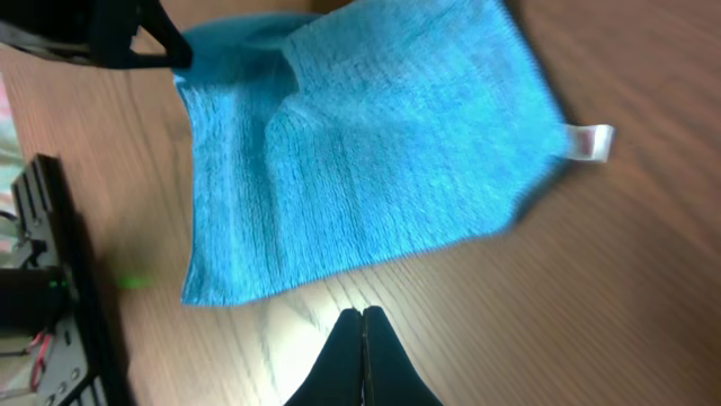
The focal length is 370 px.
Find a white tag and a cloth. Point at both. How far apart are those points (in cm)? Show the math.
White tag: at (592, 137), depth ≈ 20.7 cm
Cloth: at (379, 129), depth ≈ 26.3 cm
Difference across the image ≈ 11.9 cm
Depth difference = 26.3 − 20.7 = 5.6 cm
Straight-line distance = √(difference across the image² + depth difference²) = √(11.9² + 5.6²) = 13.2 cm
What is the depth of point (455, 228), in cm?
22.8
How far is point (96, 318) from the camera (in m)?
0.35
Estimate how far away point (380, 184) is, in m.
0.26
